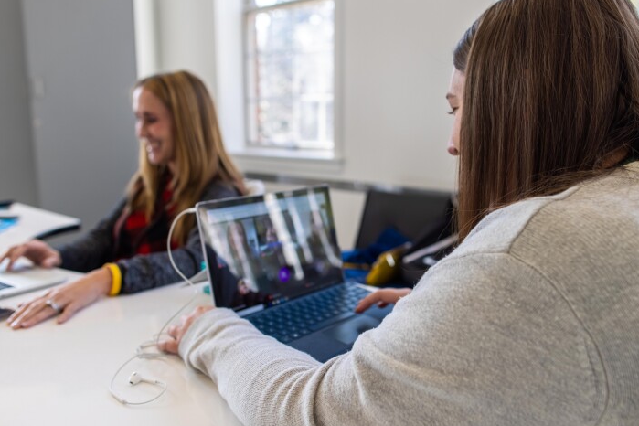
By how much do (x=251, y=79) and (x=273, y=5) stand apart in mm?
516

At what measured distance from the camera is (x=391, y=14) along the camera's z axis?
264 cm

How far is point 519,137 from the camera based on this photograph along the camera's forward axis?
608 millimetres

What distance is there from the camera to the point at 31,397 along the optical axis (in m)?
0.76

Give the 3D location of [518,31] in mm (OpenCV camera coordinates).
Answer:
(228, -207, 609)

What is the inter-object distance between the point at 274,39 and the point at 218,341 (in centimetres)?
303

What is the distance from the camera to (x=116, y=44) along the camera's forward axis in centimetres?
342

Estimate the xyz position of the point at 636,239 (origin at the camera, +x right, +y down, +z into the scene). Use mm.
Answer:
(276, 23, 457)

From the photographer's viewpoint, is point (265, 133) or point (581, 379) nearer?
point (581, 379)

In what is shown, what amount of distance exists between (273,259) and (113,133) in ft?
8.88

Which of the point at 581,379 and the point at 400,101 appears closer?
the point at 581,379

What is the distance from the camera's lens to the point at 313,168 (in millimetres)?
3141

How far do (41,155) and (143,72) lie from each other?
2.96ft

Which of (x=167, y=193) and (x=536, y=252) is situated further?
(x=167, y=193)

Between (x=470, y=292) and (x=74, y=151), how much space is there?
331 centimetres

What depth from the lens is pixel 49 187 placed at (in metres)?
3.29

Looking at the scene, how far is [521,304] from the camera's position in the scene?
0.45 m

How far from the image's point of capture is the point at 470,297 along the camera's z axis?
0.47 meters

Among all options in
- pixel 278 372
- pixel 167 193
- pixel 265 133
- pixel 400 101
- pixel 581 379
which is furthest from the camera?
pixel 265 133

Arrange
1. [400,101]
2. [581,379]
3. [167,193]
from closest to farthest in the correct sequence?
[581,379] < [167,193] < [400,101]

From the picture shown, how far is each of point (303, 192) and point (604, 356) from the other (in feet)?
2.62

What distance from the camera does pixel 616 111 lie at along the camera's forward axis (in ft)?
1.97

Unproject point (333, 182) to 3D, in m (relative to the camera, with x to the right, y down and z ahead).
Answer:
(0.08, -0.17, 3.04)
